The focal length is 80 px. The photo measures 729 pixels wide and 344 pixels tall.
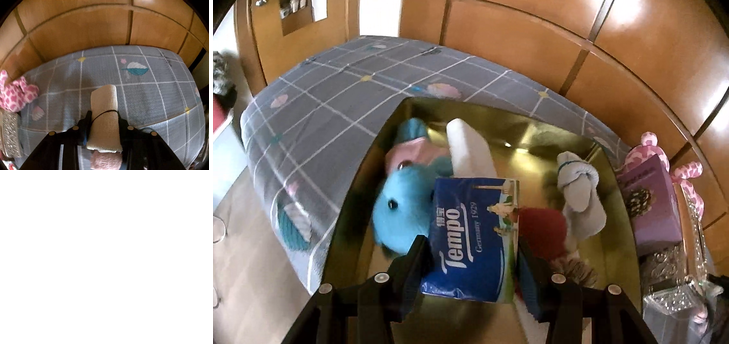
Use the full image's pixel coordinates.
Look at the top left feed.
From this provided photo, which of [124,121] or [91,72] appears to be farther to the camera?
[91,72]

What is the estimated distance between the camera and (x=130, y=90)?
18.9 centimetres

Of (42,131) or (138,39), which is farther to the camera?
(138,39)

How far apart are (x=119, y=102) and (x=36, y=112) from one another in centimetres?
24.3

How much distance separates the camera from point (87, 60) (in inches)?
9.42

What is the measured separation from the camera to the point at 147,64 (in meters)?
0.221

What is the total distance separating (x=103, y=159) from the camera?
9.9 centimetres

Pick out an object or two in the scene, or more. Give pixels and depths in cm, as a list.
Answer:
- bed [156, 98]: 17.4 cm
- rolled cream towel [104, 112]: 10.3 cm

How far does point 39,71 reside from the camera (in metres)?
0.251

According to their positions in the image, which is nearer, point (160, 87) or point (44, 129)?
point (44, 129)

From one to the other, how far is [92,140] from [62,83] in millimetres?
186

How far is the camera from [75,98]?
19.2 cm

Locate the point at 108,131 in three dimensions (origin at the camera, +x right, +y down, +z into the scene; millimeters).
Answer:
(7, 45, 82)

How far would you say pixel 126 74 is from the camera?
0.209 metres

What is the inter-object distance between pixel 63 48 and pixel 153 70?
0.340 metres

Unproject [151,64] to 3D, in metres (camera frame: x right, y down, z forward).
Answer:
(0.160, -0.089, 0.220)

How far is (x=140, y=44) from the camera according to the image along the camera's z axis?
0.942 ft

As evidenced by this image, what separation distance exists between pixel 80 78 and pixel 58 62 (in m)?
0.129
